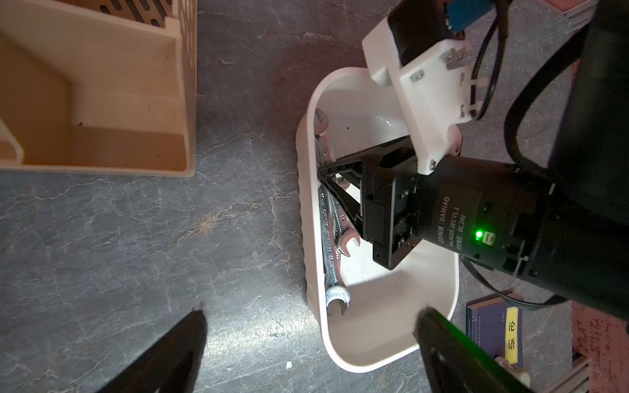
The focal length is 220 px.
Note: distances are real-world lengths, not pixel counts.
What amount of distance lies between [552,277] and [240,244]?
0.212m

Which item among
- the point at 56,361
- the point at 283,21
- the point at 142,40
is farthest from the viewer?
the point at 283,21

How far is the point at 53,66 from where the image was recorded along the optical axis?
0.138m

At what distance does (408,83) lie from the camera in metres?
0.127

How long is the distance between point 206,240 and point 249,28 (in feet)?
0.641

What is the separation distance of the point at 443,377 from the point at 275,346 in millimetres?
190

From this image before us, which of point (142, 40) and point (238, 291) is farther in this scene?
point (238, 291)

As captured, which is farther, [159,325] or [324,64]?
[324,64]

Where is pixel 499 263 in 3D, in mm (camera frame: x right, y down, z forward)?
(97, 33, 114)

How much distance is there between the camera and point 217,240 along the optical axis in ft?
0.675

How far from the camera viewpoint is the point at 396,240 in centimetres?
13.9

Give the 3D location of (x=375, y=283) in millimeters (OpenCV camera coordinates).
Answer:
(79, 102, 271)

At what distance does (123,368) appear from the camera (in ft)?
0.585

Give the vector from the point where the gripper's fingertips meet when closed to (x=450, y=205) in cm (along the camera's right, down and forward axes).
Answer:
(7.9, -4.5, 3.0)

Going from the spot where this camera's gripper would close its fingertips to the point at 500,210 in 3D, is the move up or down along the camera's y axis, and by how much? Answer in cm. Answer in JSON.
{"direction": "up", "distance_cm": 4.3}

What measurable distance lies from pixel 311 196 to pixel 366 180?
48 mm

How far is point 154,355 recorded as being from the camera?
69mm

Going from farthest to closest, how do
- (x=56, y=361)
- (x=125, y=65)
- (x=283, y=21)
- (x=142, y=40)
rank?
(x=283, y=21)
(x=56, y=361)
(x=125, y=65)
(x=142, y=40)

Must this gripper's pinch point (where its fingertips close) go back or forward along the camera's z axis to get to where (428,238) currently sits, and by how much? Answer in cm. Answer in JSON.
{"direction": "forward", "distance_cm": 4.7}

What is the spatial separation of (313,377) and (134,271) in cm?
20.6

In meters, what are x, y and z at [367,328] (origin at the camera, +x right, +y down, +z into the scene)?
(0.059, 0.132, 0.234)

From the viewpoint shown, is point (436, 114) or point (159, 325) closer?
point (436, 114)

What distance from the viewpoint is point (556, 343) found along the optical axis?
1.499ft

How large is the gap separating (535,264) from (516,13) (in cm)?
51.5

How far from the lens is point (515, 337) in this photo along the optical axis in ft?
1.247

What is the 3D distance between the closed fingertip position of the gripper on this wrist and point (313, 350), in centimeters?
18.5

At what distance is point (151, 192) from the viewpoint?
186 mm
